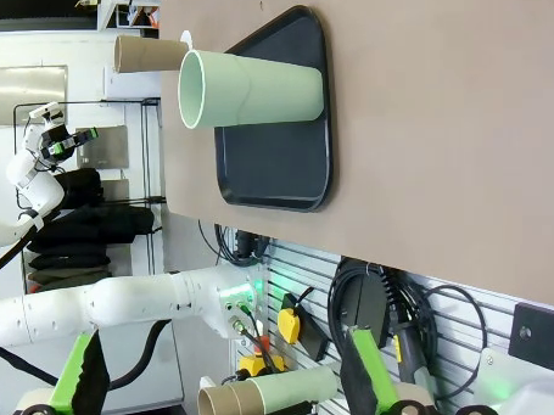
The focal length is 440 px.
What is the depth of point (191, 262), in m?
3.659
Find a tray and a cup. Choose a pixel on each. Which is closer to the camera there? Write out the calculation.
Tray: pixel (272, 166), depth ≈ 63.7 cm
Cup: pixel (225, 89), depth ≈ 44.1 cm
Depths: 44.1 < 63.7
Closer to the camera: cup
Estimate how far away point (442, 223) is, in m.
0.354
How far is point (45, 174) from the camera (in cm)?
112.3
